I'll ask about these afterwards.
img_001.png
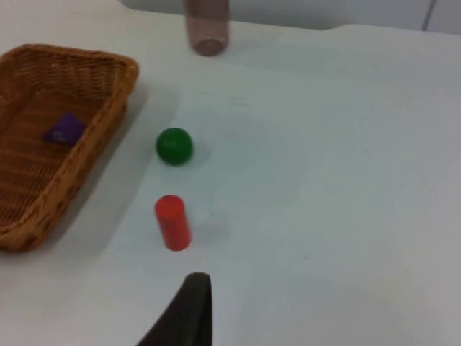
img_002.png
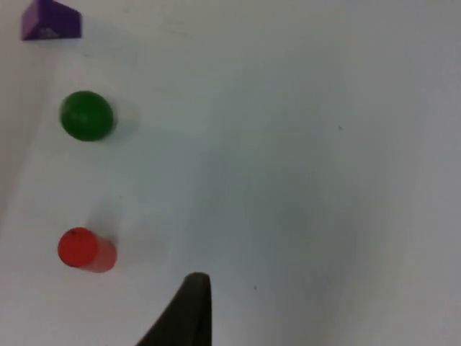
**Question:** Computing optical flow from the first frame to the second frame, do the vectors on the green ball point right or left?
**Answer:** left

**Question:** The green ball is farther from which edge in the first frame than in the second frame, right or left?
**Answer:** left

